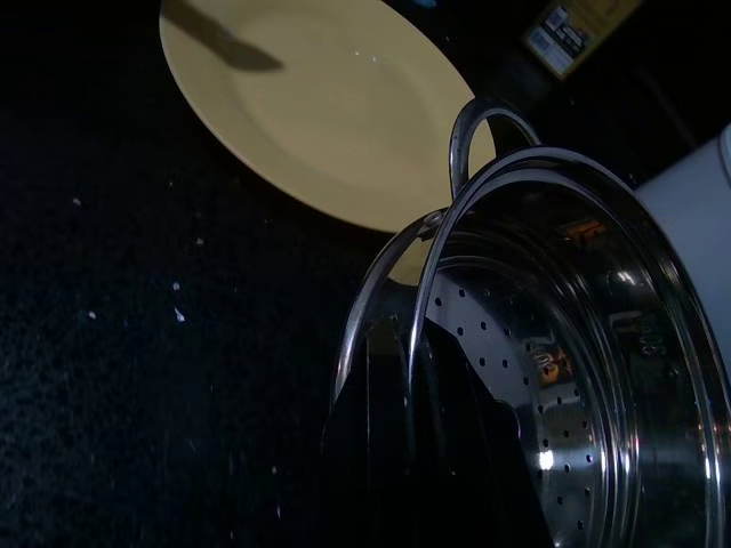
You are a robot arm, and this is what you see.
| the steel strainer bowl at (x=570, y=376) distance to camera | 0.205 m |
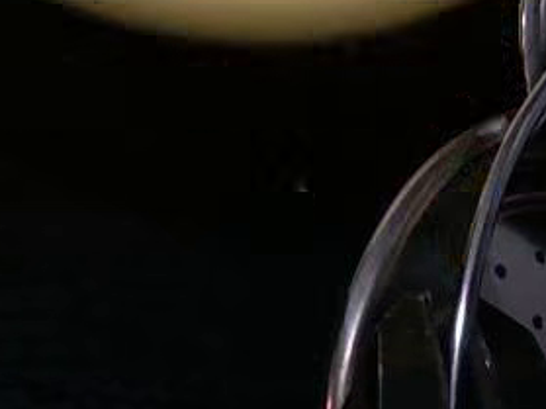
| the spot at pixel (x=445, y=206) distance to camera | 0.109 m |
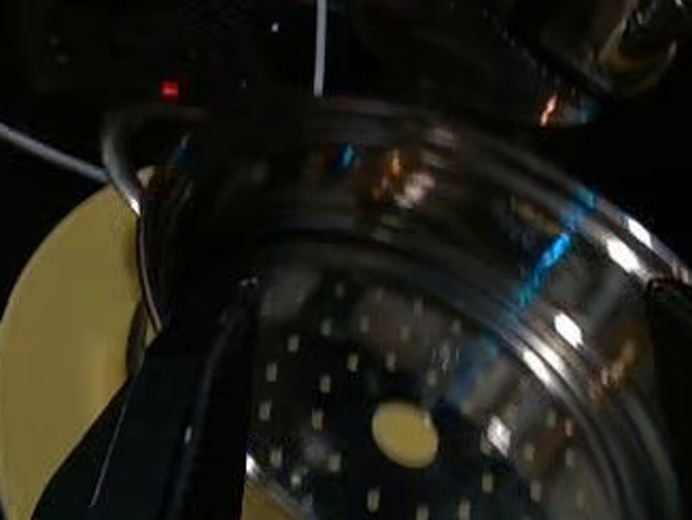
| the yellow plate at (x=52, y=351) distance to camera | 0.171 m |
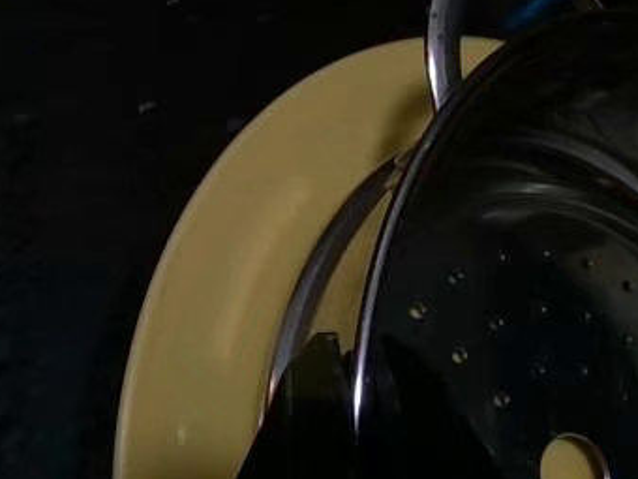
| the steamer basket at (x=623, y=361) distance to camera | 0.192 m |
